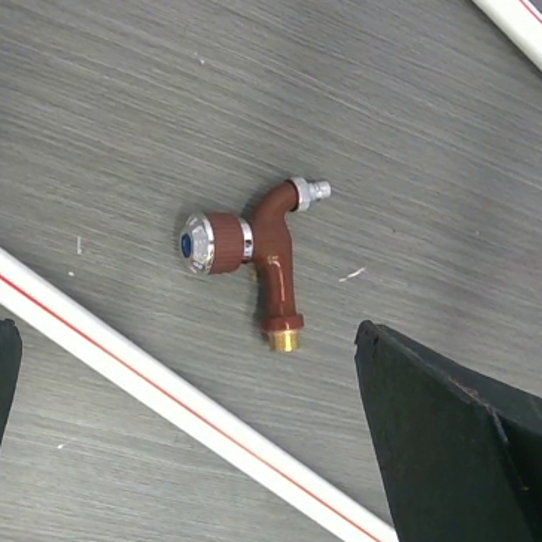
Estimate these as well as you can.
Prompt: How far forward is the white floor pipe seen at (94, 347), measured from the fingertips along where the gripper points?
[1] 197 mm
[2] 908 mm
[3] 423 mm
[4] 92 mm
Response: 4

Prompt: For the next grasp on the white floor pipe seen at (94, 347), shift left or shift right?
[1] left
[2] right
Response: 1

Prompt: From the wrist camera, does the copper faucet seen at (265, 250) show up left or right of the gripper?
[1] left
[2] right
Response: 2

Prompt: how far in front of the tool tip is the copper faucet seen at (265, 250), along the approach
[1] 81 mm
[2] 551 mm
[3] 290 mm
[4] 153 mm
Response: 4

